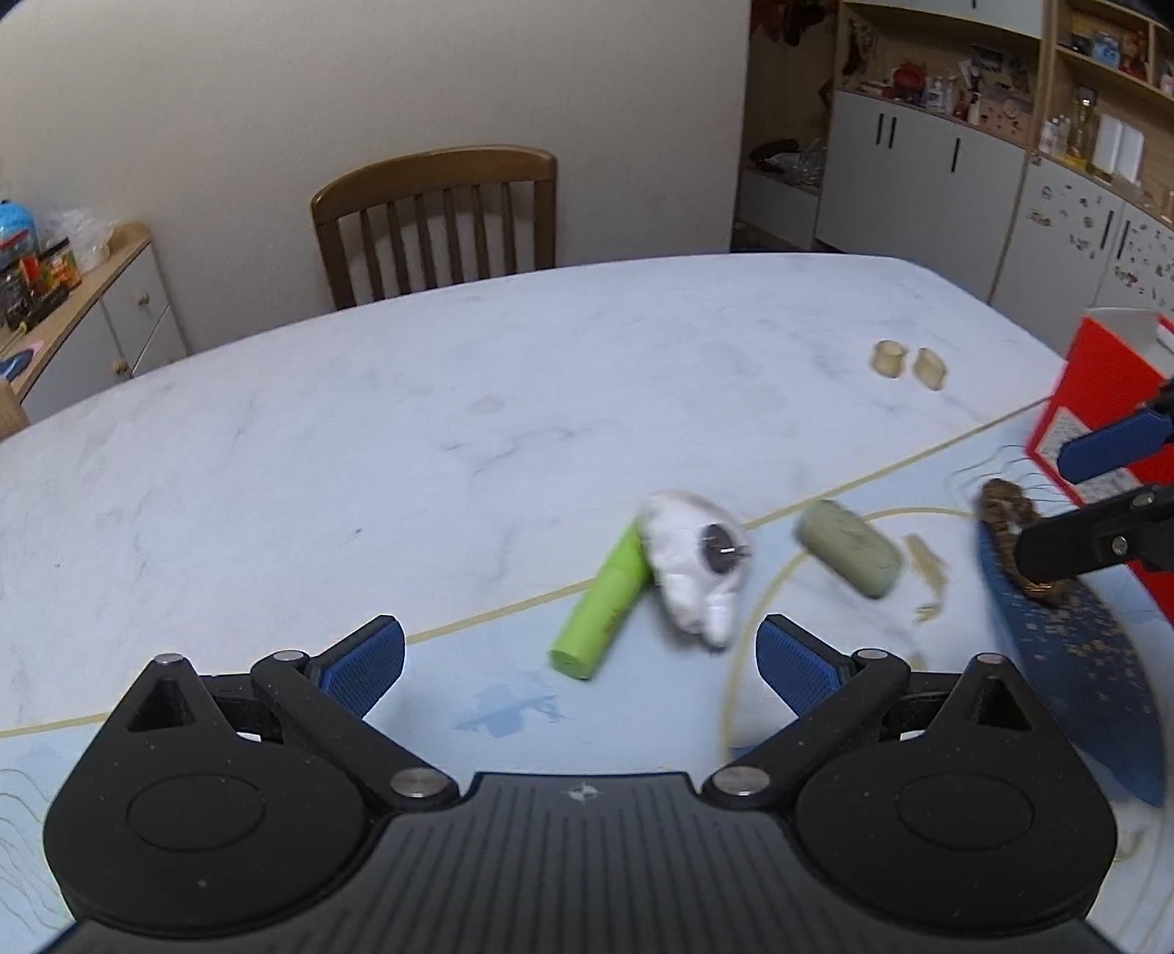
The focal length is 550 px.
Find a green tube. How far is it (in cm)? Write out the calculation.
Position in the image: (602, 610)
Edge pixels: (563, 674), (642, 546)
Apparent span = √((642 - 563)² + (674 - 546)²) = 150 px
Real span ≈ 5.6 cm
Distance = focal length × real span / apparent span = 550 × 5.6 / 150 = 20.5 cm
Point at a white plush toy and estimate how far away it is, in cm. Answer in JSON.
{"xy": [698, 562], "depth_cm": 19.0}
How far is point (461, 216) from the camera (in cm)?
94.7
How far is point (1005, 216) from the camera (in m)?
1.380
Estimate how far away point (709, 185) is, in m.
1.155
